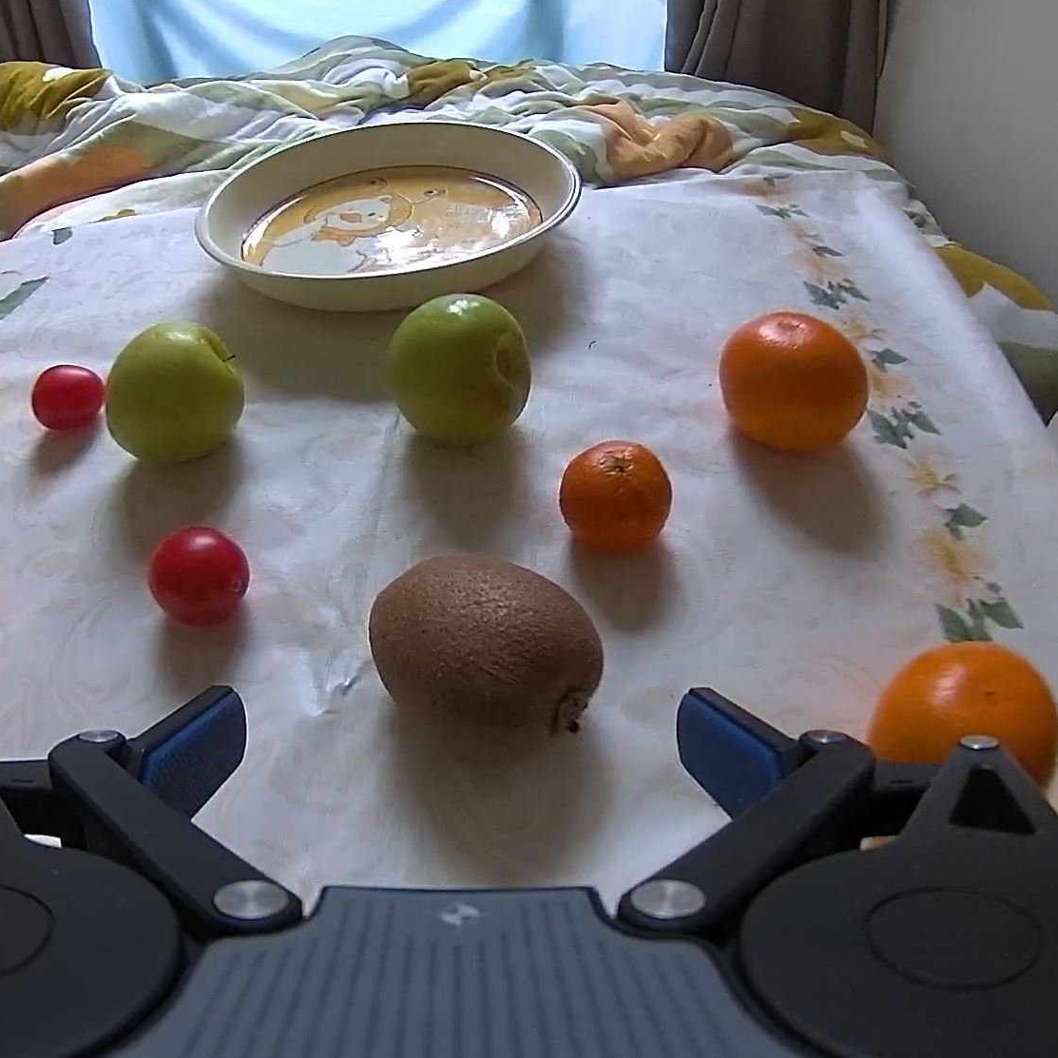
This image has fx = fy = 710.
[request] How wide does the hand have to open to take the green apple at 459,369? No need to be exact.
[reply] 5 centimeters
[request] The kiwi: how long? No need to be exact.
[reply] 6 centimeters
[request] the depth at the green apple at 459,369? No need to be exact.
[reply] 23 centimeters
